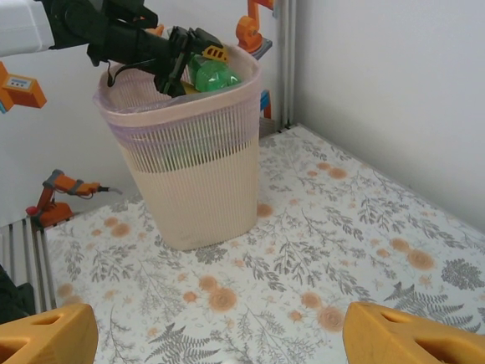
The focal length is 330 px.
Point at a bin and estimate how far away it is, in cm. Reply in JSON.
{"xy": [201, 180], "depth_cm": 52.0}
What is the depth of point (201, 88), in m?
0.52
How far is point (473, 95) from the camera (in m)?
0.55
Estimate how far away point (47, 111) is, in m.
0.67
